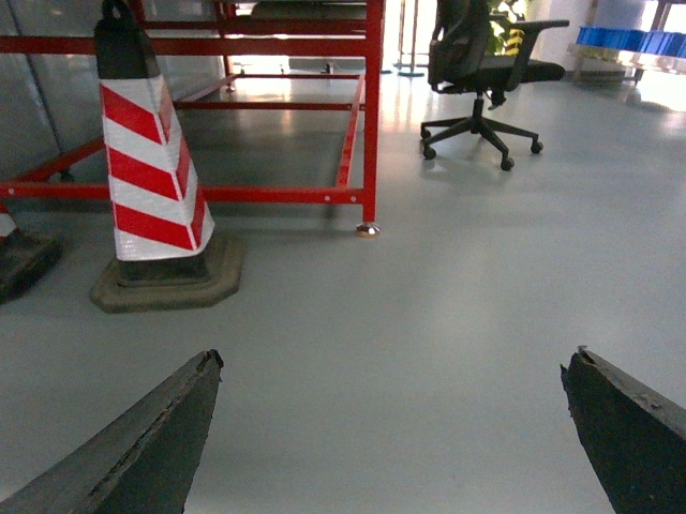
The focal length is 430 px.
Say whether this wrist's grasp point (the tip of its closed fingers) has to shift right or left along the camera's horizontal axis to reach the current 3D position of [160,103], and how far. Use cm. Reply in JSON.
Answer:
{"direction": "left", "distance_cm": 43.6}

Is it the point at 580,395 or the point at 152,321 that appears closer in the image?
the point at 580,395

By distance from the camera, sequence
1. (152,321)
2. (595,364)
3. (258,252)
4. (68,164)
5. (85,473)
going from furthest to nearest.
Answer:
(68,164), (258,252), (152,321), (595,364), (85,473)

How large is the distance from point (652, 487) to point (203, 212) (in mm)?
1186

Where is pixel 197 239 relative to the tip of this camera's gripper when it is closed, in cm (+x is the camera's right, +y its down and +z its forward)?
(-39.7, -9.1, 99.4)

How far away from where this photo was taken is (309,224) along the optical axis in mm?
1478

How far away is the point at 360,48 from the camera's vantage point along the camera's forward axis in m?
1.10

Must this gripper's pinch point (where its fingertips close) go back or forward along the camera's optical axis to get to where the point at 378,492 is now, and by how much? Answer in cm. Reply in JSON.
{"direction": "forward", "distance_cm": 59.0}

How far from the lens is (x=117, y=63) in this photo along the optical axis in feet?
2.94

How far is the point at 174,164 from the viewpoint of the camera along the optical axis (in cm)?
100.9

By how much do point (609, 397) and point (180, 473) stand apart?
0.280 feet

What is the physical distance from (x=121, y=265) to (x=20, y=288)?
0.31 metres

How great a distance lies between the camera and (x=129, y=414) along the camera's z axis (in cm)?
7.9

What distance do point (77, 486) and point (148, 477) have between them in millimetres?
14

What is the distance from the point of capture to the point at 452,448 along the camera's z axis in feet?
2.47

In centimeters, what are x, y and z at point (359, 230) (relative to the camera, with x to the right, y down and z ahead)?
(3.1, -11.6, 141.4)

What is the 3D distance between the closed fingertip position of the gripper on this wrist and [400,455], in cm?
71.5

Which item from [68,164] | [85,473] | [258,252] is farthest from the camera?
[68,164]

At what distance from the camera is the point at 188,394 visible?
8.7 cm

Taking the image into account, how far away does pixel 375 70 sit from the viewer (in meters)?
1.14

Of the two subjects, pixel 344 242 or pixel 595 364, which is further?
pixel 344 242

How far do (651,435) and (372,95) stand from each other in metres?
1.20

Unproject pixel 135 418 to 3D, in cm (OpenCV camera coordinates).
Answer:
(-3.9, 2.8, 7.7)

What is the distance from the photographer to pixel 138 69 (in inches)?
35.65

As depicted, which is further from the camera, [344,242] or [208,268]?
[344,242]

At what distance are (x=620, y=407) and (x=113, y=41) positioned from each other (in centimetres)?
108.4

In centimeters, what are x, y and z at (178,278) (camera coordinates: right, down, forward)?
(-43.9, 3.3, 109.9)
